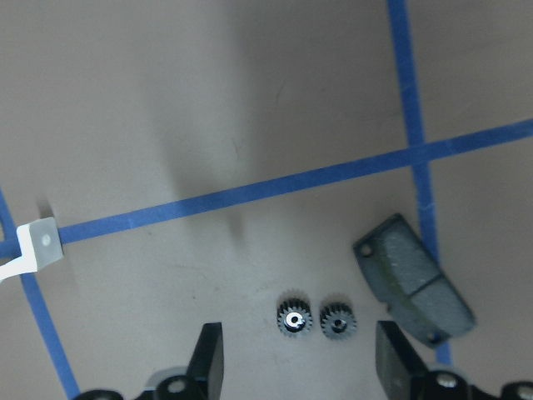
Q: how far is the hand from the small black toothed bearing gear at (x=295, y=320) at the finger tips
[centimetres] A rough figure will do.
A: about 8 centimeters
